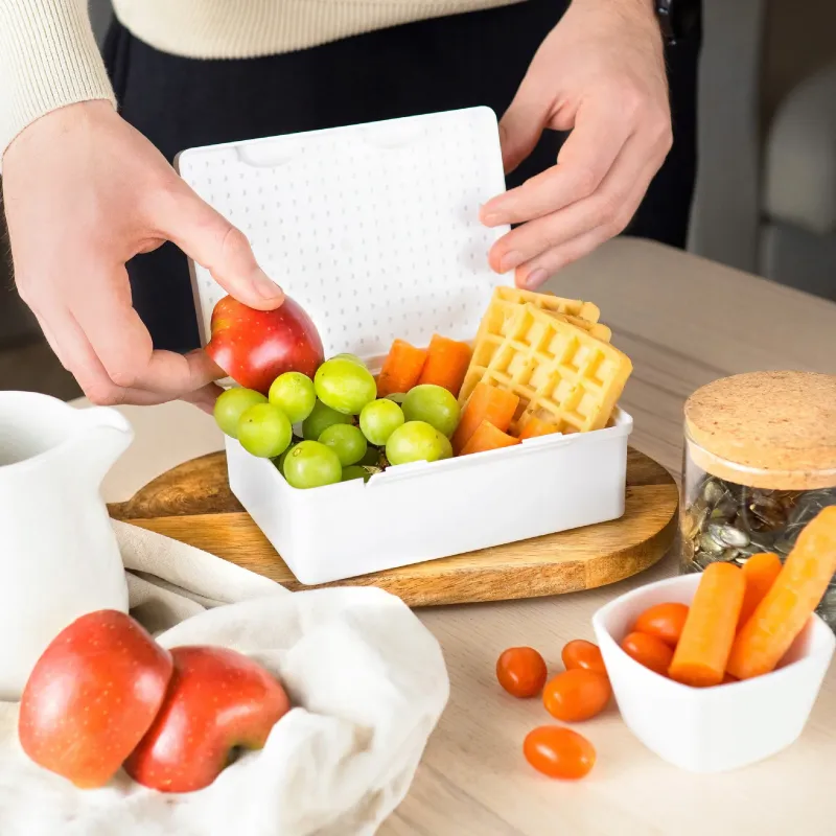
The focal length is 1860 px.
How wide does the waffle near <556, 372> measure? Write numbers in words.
Three inches
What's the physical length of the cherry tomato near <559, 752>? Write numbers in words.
One inch
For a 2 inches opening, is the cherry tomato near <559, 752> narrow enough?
Yep
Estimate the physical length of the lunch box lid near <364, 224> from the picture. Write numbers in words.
Seven inches
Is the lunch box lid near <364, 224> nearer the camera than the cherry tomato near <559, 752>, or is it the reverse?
The cherry tomato
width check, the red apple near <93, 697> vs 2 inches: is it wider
Yep
